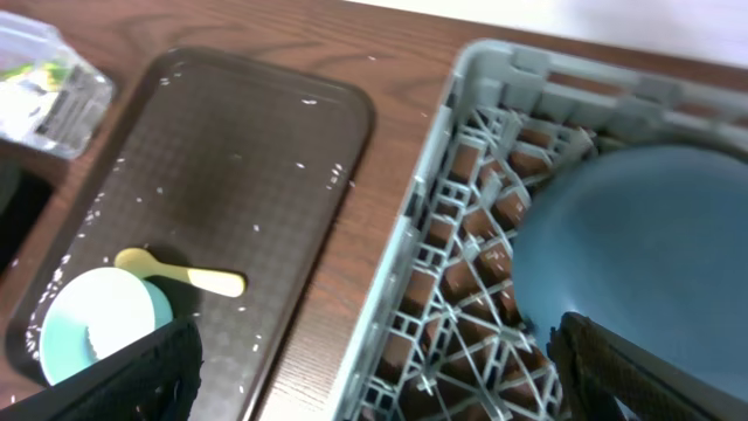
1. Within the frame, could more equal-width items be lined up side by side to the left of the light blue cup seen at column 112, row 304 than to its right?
No.
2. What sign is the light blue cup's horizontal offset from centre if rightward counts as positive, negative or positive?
Negative.
